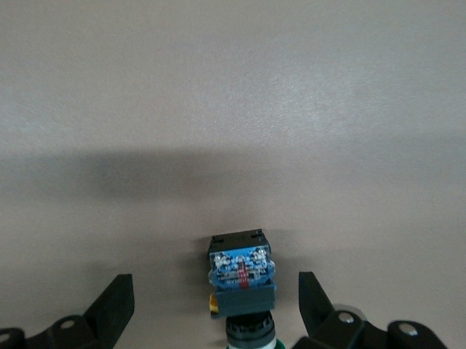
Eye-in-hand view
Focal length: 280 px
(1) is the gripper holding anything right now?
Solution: no, nothing held
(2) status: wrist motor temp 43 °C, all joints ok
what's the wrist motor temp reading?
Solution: The wrist motor is at 43 °C.
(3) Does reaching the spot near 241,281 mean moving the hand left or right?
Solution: right
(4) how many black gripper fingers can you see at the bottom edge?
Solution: There are two black gripper fingers in view.
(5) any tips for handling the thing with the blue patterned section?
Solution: Grip it gently by its sides and avoid squeezing the blue patterned part hard.
